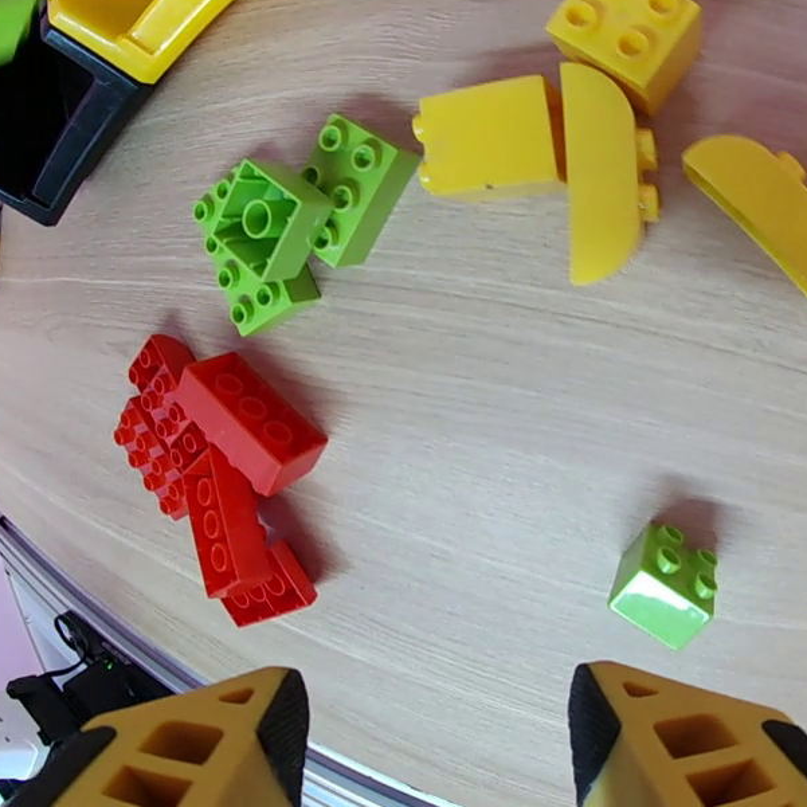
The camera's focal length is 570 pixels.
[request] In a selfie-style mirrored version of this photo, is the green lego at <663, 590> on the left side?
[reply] Yes.
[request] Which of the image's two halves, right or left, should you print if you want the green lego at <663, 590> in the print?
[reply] Right.
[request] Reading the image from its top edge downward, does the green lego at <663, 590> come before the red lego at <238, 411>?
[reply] No.
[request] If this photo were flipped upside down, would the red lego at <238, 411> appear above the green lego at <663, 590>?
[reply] No.
